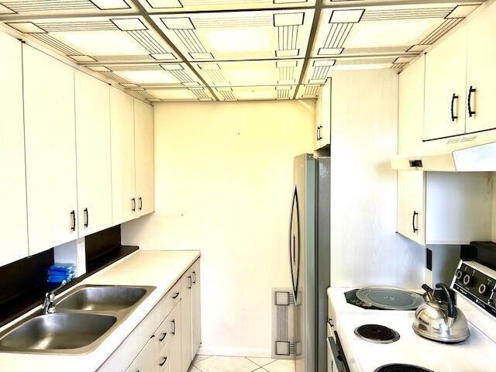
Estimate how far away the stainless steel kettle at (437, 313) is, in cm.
158.8
